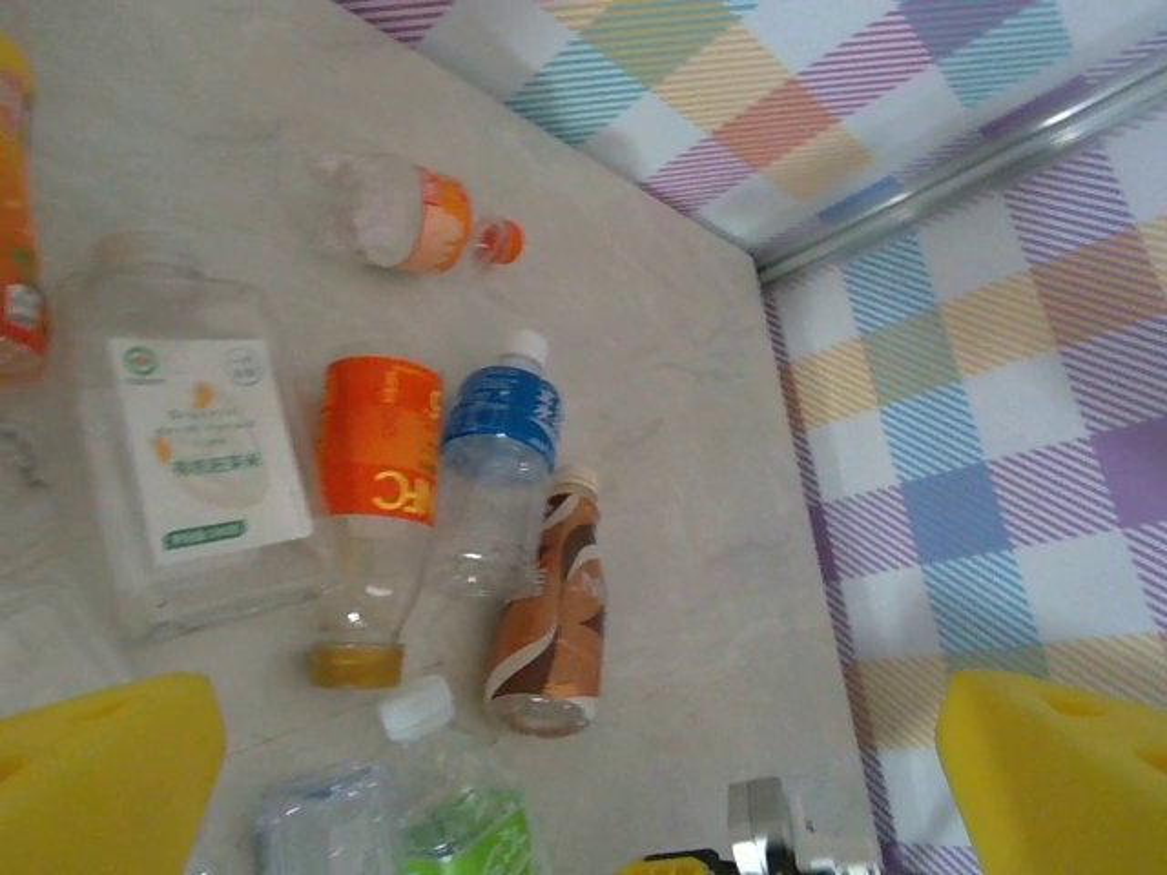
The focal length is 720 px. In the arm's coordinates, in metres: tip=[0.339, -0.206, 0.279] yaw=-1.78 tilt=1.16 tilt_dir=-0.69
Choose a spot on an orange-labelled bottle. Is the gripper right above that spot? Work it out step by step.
Orange-labelled bottle: at (378, 483)
Going straight down, the gripper lands at: (39, 782)
Gap right in the image ≈ 0.080 m
Gap up in the image ≈ 0.121 m
Image right, in the arm's axes = (cos(yaw), sin(yaw)) = (cos(-1.78), sin(-1.78)) = (-0.208, -0.978)
Image up, in the arm's axes = (-sin(yaw), cos(yaw)) = (0.978, -0.208)
Move = gap right × image right + gap up × image up = 0.080 × (-0.208, -0.978) + 0.121 × (0.978, -0.208) = (0.102, -0.103) m
New position = tip + move = (0.339, -0.206) + (0.102, -0.103) = (0.441, -0.309) m
Distance to move = √(0.102² + (-0.103)²) = 0.145 m
Lined up (within 0.02 m)? 0.145 ≥ 0.02, so no
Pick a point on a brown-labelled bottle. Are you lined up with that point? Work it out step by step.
Brown-labelled bottle: at (547, 629)
Going straight down, the gripper lands at: (39, 782)
Gap right in the image ≈ 0.190 m
Gap up in the image ≈ 0.076 m
Image right, in the arm's axes = (cos(yaw), sin(yaw)) = (cos(-1.78), sin(-1.78)) = (-0.208, -0.978)
Image up, in the arm's axes = (-sin(yaw), cos(yaw)) = (0.978, -0.208)
Move = gap right × image right + gap up × image up = 0.190 × (-0.208, -0.978) + 0.076 × (0.978, -0.208) = (0.035, -0.202) m
New position = tip + move = (0.339, -0.206) + (0.035, -0.202) = (0.374, -0.408) m
Distance to move = √(0.035² + (-0.202)²) = 0.205 m
Lined up (within 0.02 m)? 0.205 ≥ 0.02, so no
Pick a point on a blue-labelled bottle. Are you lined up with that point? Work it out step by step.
Blue-labelled bottle: at (496, 429)
Going straight down, the gripper lands at: (39, 782)
Gap right in the image ≈ 0.144 m
Gap up in the image ≈ 0.174 m
Image right, in the arm's axes = (cos(yaw), sin(yaw)) = (cos(-1.78), sin(-1.78)) = (-0.208, -0.978)
Image up, in the arm's axes = (-sin(yaw), cos(yaw)) = (0.978, -0.208)
Move = gap right × image right + gap up × image up = 0.144 × (-0.208, -0.978) + 0.174 × (0.978, -0.208) = (0.140, -0.177) m
New position = tip + move = (0.339, -0.206) + (0.140, -0.177) = (0.479, -0.383) m
Distance to move = √(0.140² + (-0.177)²) = 0.226 m
Lined up (within 0.02 m)? 0.226 ≥ 0.02, so no
